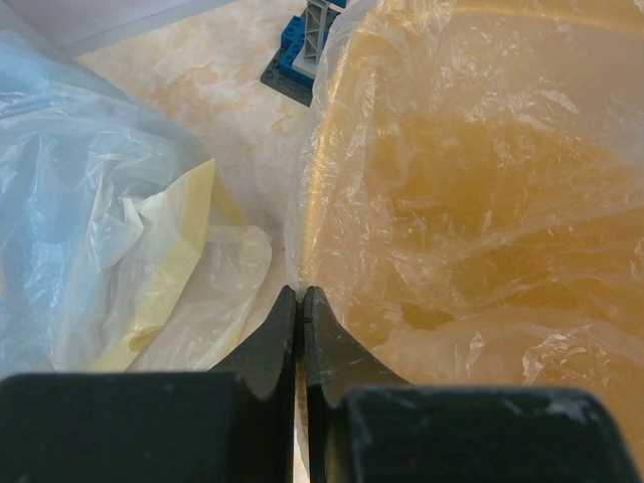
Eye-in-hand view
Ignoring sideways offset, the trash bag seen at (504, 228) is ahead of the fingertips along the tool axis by 9 cm.
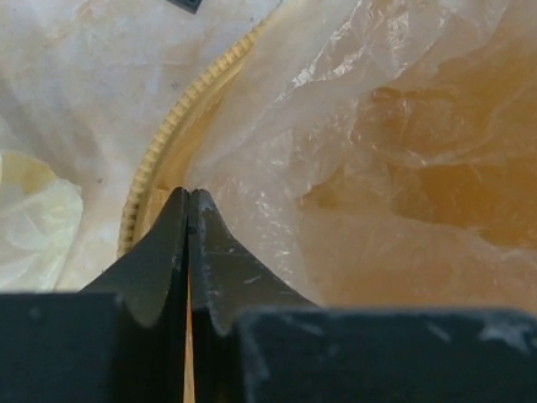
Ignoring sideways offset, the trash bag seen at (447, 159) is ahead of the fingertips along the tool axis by 10 cm.
